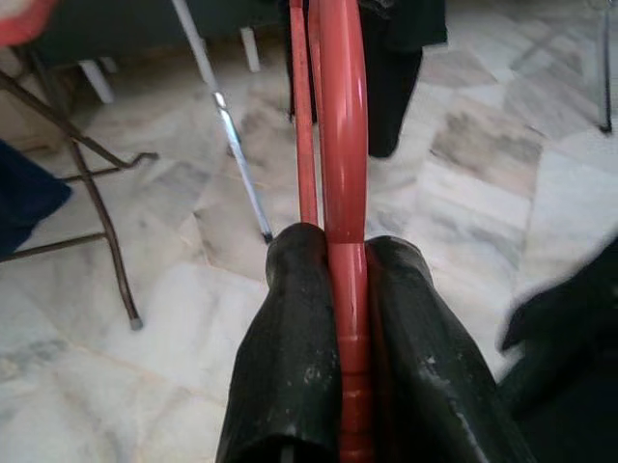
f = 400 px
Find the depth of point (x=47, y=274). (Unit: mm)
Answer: approximately 1013 millimetres
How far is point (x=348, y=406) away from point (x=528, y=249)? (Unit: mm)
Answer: approximately 1009 millimetres
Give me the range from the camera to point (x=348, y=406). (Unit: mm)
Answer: approximately 71 millimetres
